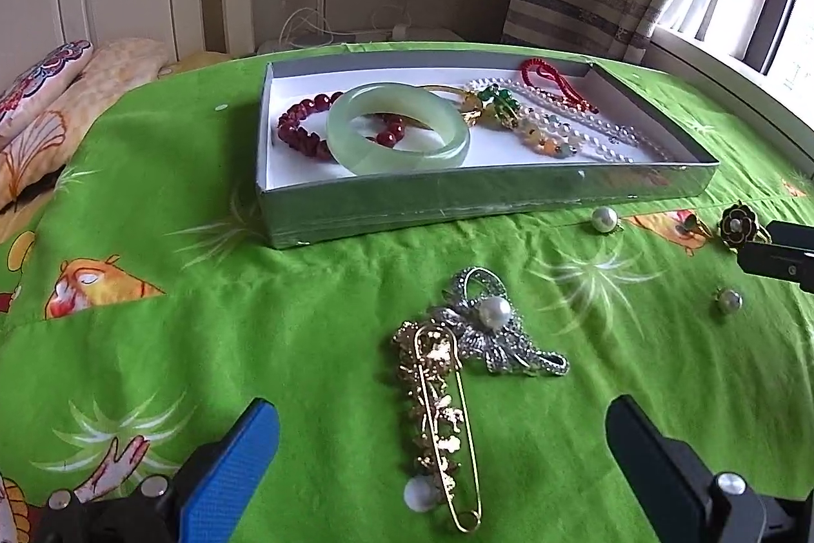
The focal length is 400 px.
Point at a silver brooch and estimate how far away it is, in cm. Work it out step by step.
Pixel: (485, 324)
Opposite edges: (450, 282), (526, 373)
Apparent size = sqrt((526 - 450)**2 + (373 - 282)**2) = 119 px
Actual size ~ 4.6 cm
Depth = focal length * actual size / apparent size = 400 * 4.6 / 119 = 15.5 cm
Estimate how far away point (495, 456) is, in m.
0.120
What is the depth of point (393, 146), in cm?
21.3
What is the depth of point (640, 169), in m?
0.198
